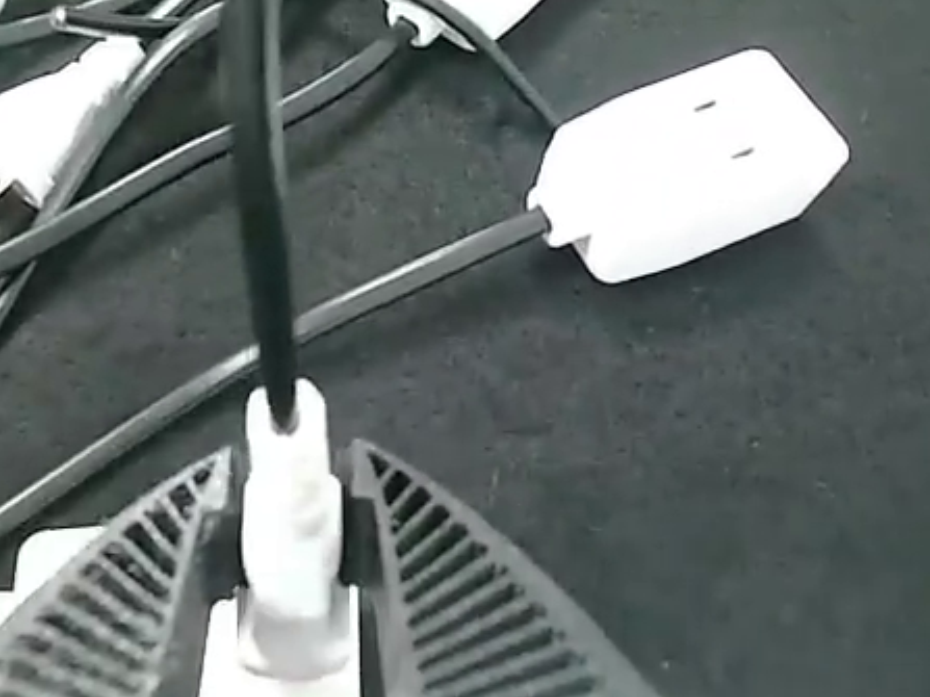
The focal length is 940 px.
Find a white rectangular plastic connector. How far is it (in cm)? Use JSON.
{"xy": [712, 155], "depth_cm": 16.9}
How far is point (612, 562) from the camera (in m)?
0.157
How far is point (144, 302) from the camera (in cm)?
17.6
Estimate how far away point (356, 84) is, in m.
0.191
